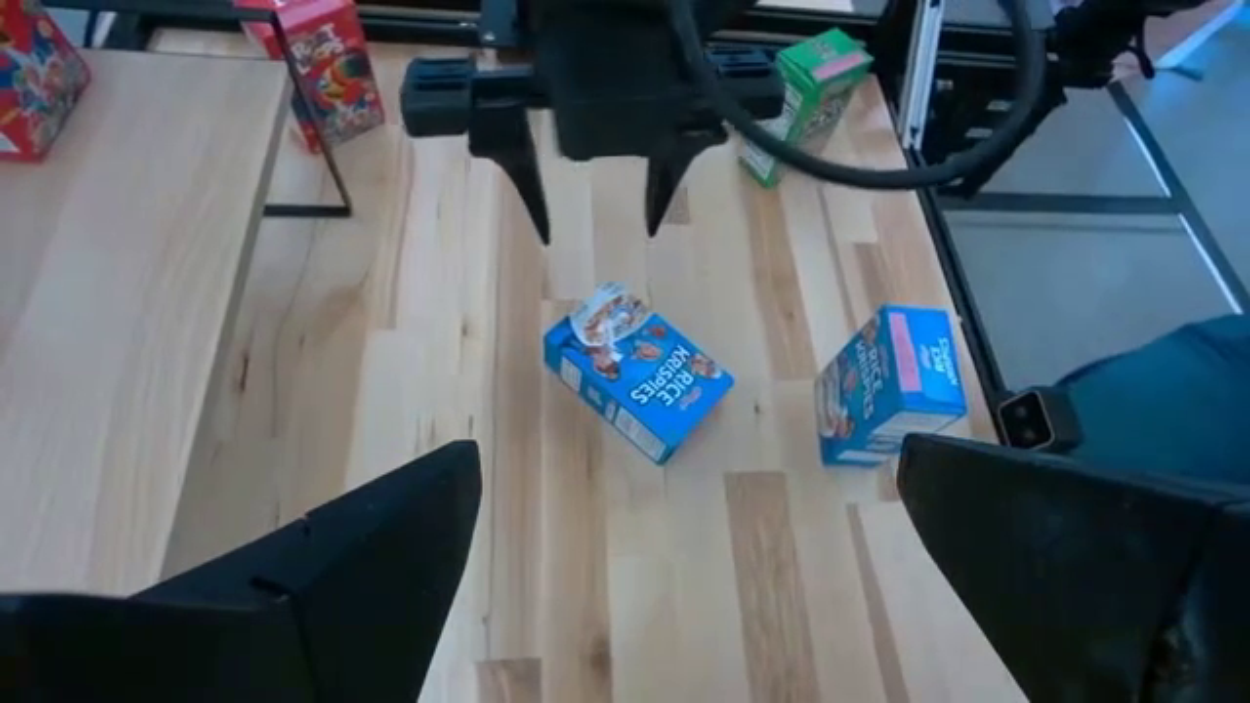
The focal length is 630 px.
Q1. If this photo were flipped top-to-bottom, on which side would the red box at (323, 30) appear, left or right?
A1. left

Q2. If the two vertical halves of the frame changed places, would the part of the red box at (323, 30) be found to the right of the centre line?
A2. yes

